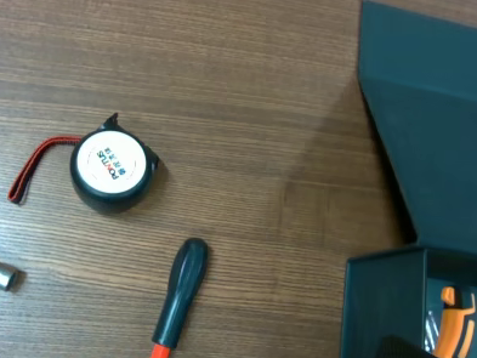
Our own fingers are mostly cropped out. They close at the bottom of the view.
Q: How far does the screwdriver at <189, 266> lie from the point of view of this shot?
A: roughly 10.6 inches
Q: How far does the round black tape measure at <113, 163> lie from the point of view of this shot?
A: roughly 10.1 inches
Q: Tell me the sideways distance I'd have to cover to line up with the round black tape measure at <113, 163>.
A: left 1.9 inches
